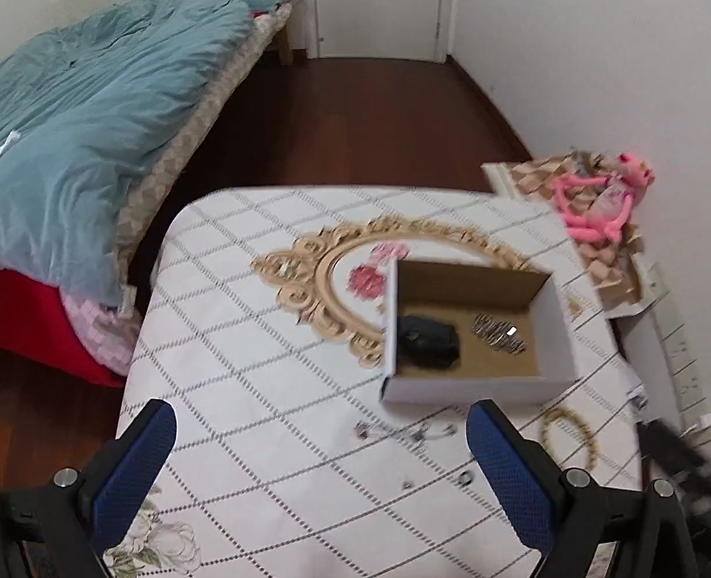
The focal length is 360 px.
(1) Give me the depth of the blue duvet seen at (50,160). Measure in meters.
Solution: Estimated at 0.321 m.
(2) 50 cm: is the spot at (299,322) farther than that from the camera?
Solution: no
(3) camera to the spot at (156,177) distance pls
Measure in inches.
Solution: Its depth is about 21.3 in.
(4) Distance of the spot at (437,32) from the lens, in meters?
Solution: Its depth is about 1.862 m.
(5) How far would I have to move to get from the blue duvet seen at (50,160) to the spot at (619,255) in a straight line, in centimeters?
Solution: Roughly 117.9 cm.
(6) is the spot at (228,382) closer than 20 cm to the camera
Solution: no
